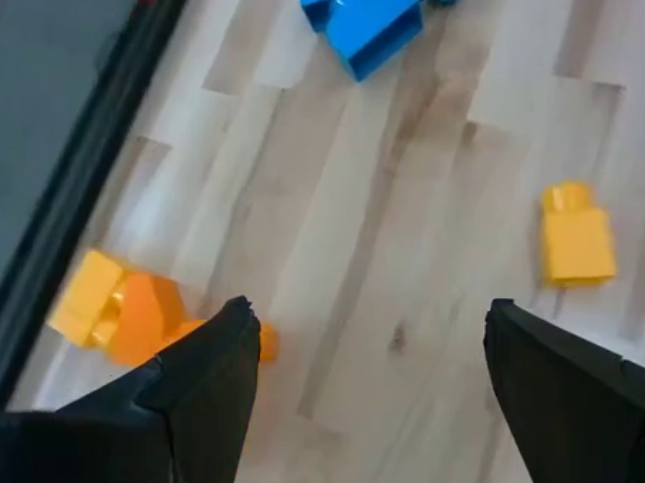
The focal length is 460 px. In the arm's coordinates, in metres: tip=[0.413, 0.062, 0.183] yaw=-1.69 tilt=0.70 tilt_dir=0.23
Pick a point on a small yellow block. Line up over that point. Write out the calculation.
Small yellow block: at (578, 257)
Where the gripper would land: (434, 358)
Gap right in the image ≈ 0.082 m
Gap up in the image ≈ 0.049 m
Image right, in the arm's axes = (cos(yaw), sin(yaw)) = (cos(-1.69), sin(-1.69)) = (-0.119, -0.993)
Image up, in the arm's axes = (-sin(yaw), cos(yaw)) = (0.993, -0.119)
Move = gap right * image right + gap up * image up = 0.082 * (-0.119, -0.993) + 0.049 * (0.993, -0.119) = (0.039, -0.087) m
Target = tip + move = (0.413, 0.062) + (0.039, -0.087) = (0.452, -0.025) m
Distance to move = sqrt(0.039^2 + (-0.087)^2) = 0.095 m
Lined up before the move (within 0.02 m)? 0.095 >= 0.02, so no
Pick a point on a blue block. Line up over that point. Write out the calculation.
Blue block: at (374, 26)
Where the gripper would land: (434, 358)
Gap right in the image ≈ -0.023 m
Gap up in the image ≈ 0.220 m
Image right, in the arm's axes = (cos(yaw), sin(yaw)) = (cos(-1.69), sin(-1.69)) = (-0.119, -0.993)
Image up, in the arm's axes = (-sin(yaw), cos(yaw)) = (0.993, -0.119)
Move = gap right * image right + gap up * image up = -0.023 * (-0.119, -0.993) + 0.220 * (0.993, -0.119) = (0.221, -0.003) m
Target = tip + move = (0.413, 0.062) + (0.221, -0.003) = (0.634, 0.059) m
Distance to move = sqrt(0.221^2 + (-0.003)^2) = 0.221 m
Lined up before the move (within 0.02 m)? 0.221 >= 0.02, so no
